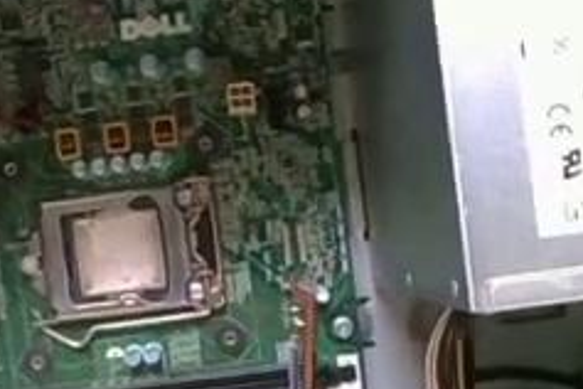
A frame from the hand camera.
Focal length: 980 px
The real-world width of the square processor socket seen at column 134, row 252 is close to 2.6 inches.
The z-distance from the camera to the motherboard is 14.8 inches.
